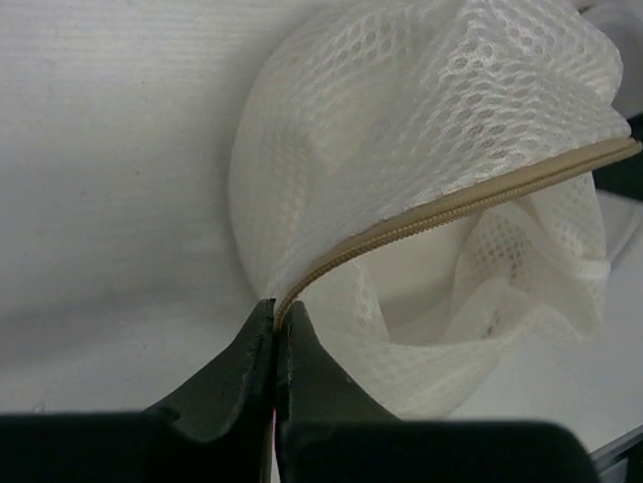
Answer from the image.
Query: Find the depth of the spot at pixel (x=387, y=359). I need it in inches. Round it. Tell me briefly.
Result: 7 inches from the camera.
Query: Point to a tan zip tape.
Result: (x=465, y=205)
Query: Determine the distance from the spot at pixel (x=54, y=194) to the spot at pixel (x=22, y=259). I need it in inches. Round it. Tell me briefly.
Result: Best guess: 1 inch.
